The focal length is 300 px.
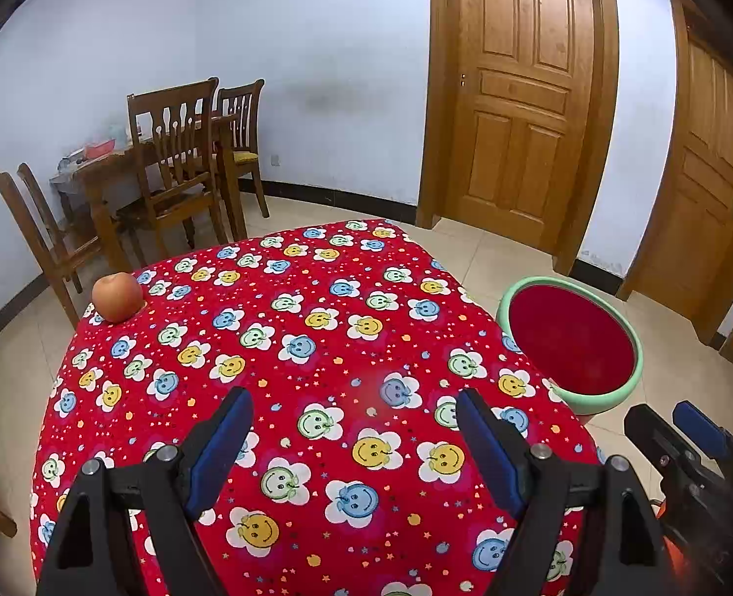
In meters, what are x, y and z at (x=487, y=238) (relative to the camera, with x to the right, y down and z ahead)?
(0.746, -0.369, 1.735)

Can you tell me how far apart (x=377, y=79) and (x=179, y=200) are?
1222mm

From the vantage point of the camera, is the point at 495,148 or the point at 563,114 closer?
the point at 563,114

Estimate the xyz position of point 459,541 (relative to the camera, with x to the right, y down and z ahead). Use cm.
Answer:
(6.5, 16.3, 14.9)

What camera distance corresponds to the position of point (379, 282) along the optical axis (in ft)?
1.249

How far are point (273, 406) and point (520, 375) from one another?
0.233 m

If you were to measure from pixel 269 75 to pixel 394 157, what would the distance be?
43.45 inches

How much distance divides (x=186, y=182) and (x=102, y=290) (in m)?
0.973

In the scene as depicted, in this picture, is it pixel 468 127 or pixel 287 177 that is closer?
pixel 468 127

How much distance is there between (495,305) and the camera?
1.245 m

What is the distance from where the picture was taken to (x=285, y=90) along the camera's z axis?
1643 millimetres

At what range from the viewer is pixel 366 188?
6.028 ft

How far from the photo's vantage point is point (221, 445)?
76 mm

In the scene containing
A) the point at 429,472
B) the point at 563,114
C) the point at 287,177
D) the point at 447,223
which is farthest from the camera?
the point at 287,177

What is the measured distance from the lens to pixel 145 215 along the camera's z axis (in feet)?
3.156

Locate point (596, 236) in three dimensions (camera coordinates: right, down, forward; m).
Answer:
(1.239, -0.341, 1.261)

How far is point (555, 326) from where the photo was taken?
1.560 feet

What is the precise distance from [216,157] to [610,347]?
165.8 centimetres

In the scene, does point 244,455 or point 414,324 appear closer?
point 244,455

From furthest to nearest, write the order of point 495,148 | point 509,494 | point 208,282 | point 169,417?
point 495,148 → point 208,282 → point 169,417 → point 509,494

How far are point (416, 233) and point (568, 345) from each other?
1.349 metres

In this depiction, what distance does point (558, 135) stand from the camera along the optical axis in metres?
1.249

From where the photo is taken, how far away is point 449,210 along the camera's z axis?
6.108ft
